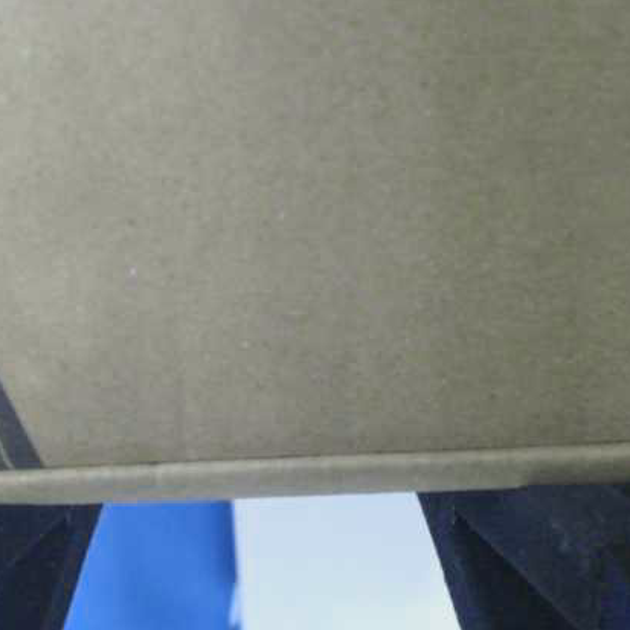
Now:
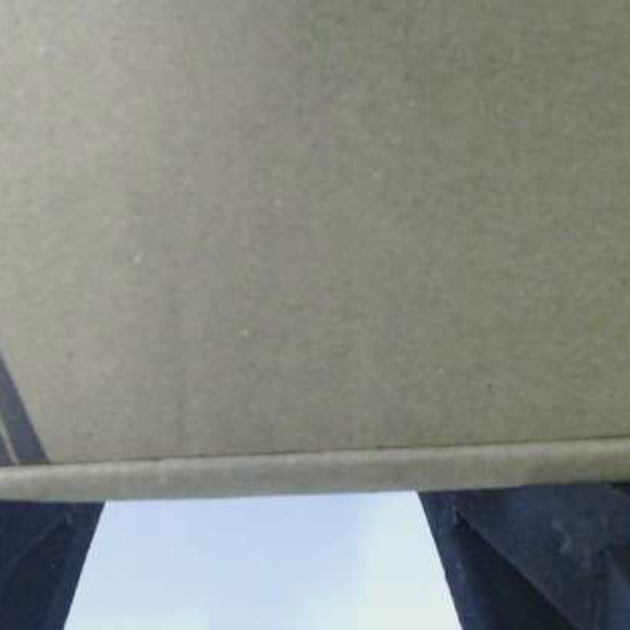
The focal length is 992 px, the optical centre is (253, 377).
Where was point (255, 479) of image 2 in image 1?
moved
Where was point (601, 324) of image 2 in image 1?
moved
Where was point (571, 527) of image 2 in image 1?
on the gripper
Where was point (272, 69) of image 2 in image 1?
moved
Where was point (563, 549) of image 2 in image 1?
on the gripper
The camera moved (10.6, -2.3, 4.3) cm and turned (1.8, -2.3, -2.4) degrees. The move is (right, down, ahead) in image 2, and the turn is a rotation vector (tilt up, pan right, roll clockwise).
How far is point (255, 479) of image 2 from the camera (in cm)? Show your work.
Same point in image 1: it moved, so can't triangulate
Depth ≈ 10.6 cm
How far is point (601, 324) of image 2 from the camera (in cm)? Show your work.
Same point in image 1: it moved, so can't triangulate
Depth ≈ 9.8 cm
